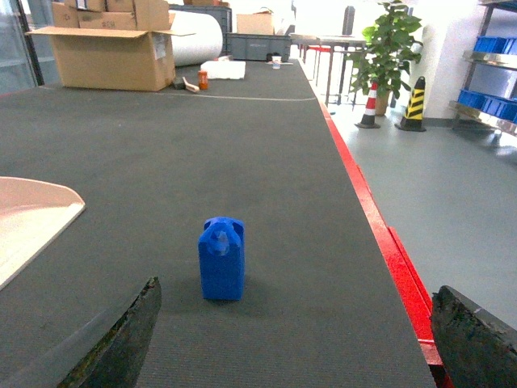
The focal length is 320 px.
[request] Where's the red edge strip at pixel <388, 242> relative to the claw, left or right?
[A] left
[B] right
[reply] B
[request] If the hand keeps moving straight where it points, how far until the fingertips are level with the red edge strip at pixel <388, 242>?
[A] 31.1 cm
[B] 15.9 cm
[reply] A
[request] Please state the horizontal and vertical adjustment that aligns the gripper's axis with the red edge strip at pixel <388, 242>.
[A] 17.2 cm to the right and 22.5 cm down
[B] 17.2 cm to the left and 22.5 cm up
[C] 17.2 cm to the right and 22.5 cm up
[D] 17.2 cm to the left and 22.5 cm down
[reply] A
